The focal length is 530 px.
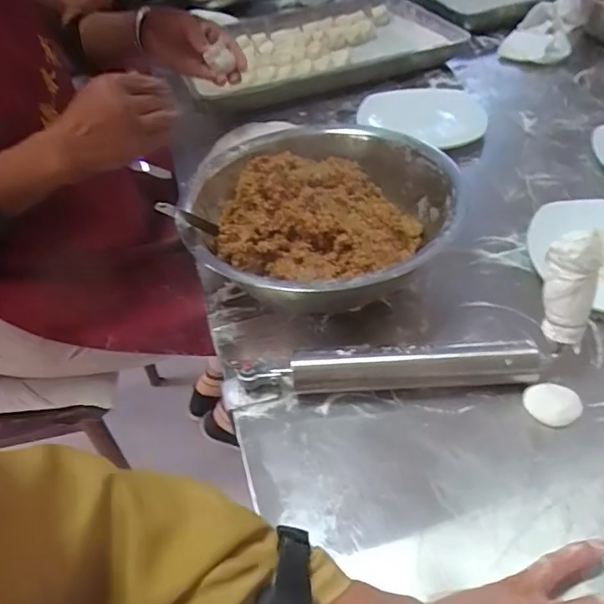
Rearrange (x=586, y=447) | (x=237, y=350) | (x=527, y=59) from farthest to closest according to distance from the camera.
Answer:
(x=527, y=59)
(x=237, y=350)
(x=586, y=447)

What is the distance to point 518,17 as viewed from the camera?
100.5 centimetres

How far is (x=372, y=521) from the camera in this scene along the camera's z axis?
0.38m

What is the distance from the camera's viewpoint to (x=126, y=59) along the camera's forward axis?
0.86 metres

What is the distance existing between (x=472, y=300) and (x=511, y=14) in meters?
0.77

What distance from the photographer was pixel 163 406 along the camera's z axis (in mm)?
1325

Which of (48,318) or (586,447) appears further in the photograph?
(48,318)

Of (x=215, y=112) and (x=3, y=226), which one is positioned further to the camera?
(x=215, y=112)

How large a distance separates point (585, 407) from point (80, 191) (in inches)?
21.34

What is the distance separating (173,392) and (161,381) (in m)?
0.04

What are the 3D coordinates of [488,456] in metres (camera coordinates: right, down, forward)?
(0.144, 0.119, 0.406)

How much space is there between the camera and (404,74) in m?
0.91

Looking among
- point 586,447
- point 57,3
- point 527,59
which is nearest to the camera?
point 586,447

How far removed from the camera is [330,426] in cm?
44.3

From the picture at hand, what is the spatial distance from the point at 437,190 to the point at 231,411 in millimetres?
311

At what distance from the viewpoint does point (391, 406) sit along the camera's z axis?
1.470 feet

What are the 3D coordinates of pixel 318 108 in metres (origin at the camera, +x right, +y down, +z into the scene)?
(0.028, -0.332, 0.904)

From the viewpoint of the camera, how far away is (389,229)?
0.55 m

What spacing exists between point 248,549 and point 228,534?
13 mm

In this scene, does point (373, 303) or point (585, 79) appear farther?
point (585, 79)

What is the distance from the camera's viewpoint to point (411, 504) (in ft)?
1.27

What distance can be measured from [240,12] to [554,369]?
1449 millimetres

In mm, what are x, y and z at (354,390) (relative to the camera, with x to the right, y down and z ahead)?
(44, 75, 447)
